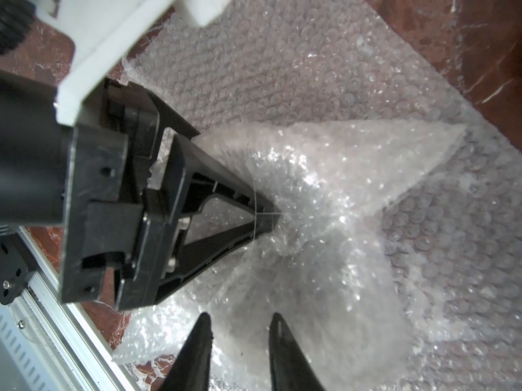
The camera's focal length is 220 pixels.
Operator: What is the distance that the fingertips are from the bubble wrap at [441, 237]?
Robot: about 6.2 in
